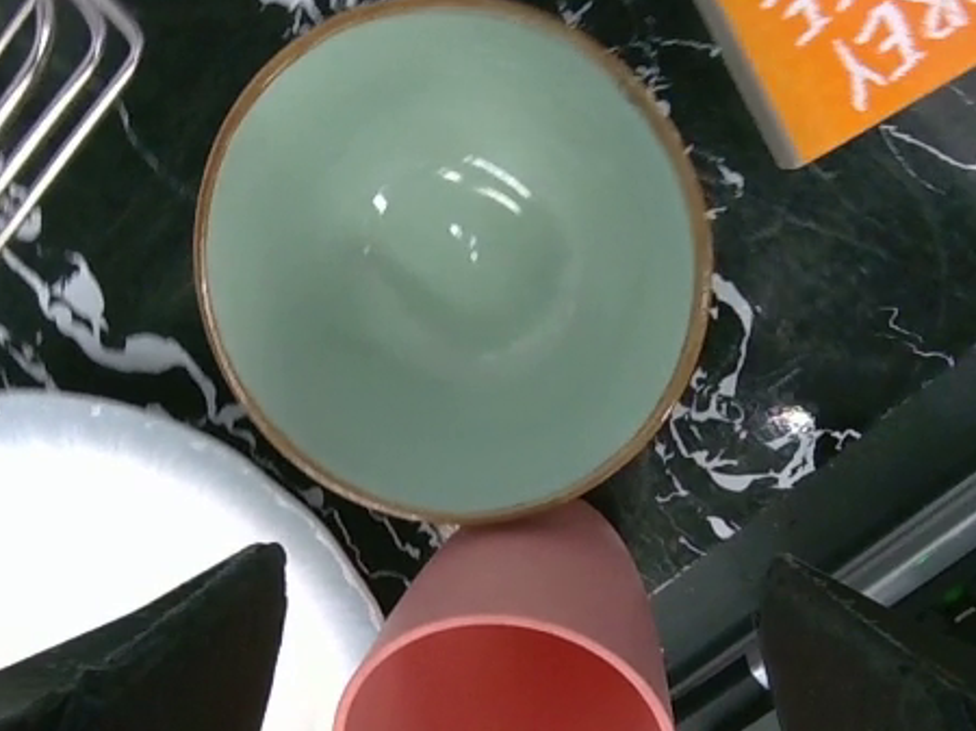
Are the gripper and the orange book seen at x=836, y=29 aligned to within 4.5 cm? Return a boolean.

false

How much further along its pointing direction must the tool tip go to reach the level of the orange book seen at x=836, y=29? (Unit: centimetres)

About 12.9 cm.

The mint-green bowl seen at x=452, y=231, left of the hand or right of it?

Confirmed: left.

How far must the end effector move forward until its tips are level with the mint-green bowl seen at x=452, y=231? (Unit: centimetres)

About 11.2 cm, forward only.

